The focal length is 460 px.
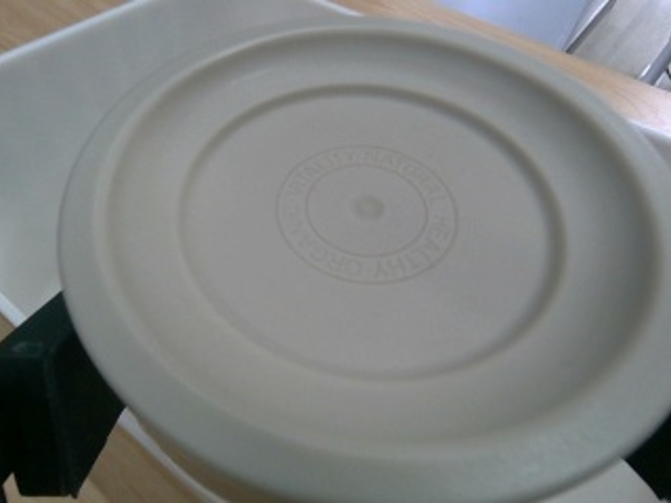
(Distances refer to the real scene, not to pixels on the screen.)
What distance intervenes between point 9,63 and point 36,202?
4.7 cm

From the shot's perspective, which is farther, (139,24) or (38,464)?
(139,24)

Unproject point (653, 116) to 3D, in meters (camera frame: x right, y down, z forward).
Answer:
(0.211, -0.090, 0.319)

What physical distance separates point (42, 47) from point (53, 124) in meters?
0.025

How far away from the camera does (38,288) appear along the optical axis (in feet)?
0.553

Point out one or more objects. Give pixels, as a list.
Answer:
- round cream lid [382, 252]

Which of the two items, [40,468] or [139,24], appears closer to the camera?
[40,468]

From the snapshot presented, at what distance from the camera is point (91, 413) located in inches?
2.96

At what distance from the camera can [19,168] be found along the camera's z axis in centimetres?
14.2

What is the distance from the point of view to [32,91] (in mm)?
136

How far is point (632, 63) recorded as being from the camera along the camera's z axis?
1628 millimetres

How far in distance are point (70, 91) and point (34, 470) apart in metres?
0.128

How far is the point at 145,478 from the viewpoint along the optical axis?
14.4cm

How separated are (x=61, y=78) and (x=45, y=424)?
0.406 feet

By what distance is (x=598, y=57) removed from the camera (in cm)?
163.6

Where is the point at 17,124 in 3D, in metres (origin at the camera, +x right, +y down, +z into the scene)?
(-0.100, -0.040, 0.136)

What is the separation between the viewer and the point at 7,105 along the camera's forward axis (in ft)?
0.428
